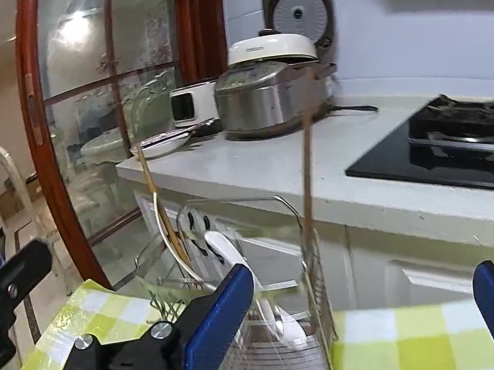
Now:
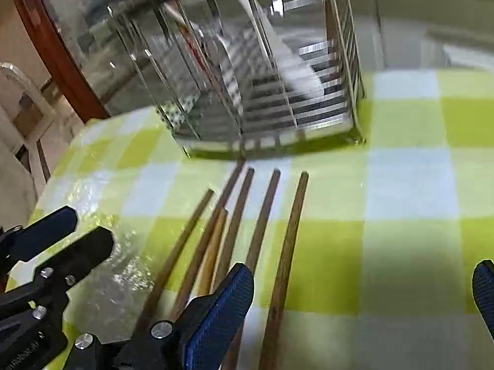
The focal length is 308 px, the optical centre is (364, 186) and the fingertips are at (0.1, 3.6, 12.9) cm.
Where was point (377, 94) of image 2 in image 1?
[347, 337]
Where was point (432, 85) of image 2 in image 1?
[390, 325]
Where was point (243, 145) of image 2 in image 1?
out of view
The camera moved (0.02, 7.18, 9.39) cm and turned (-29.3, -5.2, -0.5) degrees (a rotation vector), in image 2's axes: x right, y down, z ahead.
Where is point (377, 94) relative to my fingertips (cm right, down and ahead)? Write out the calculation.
Same point in image 1: (347, 337)
Lens distortion: too large to triangulate
Estimated depth ≈ 25.8 cm
Right of the camera ≈ 1.1 cm
Down from the camera ≈ -8.0 cm
Offset = (right, down, depth) - fingertips = (1.1, -8.0, 25.8) - (0.1, 3.6, 12.9) = (1.0, -11.6, 12.9) cm
Between the fingers? no
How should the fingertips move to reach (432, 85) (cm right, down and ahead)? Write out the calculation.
Same point in image 1: (390, 325)
Lens distortion: too large to triangulate
Estimated depth ≈ 25.6 cm
Right of the camera ≈ 5.9 cm
Down from the camera ≈ -8.9 cm
Offset = (right, down, depth) - fingertips = (5.9, -8.9, 25.6) - (0.1, 3.6, 12.9) = (5.8, -12.5, 12.7) cm
Between the fingers? no
